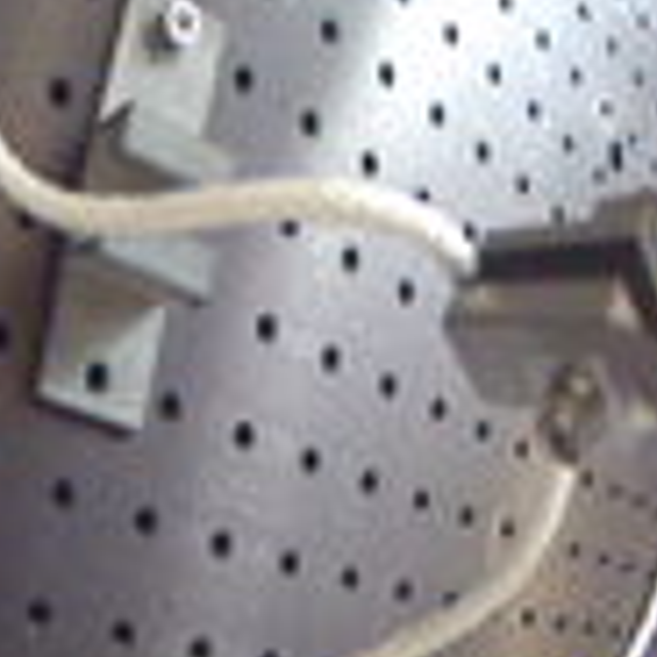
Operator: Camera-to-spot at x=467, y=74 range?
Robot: Looks like 266 mm.
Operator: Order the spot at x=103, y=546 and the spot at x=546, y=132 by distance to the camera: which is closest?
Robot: Looks like the spot at x=103, y=546.
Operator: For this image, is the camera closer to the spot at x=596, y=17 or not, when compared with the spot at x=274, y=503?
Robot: No
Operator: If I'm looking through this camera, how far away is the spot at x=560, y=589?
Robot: About 308 mm from the camera.
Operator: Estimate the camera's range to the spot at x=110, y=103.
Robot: Somewhere near 184 mm.
